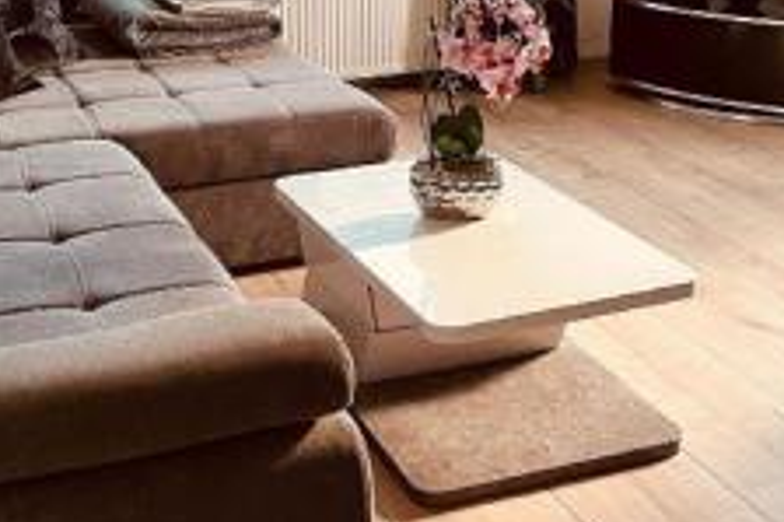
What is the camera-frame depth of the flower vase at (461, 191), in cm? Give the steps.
Opposite edges: (410, 185), (502, 185)
Real size across the line of sight ≈ 19.0 cm
Size in pixels = 502 - 410 = 92 px
Focal length ≈ 1340 px
Distance from the camera = focal length × real size / size in pixels = 1340 × 19.0 / 92 = 276.7 cm
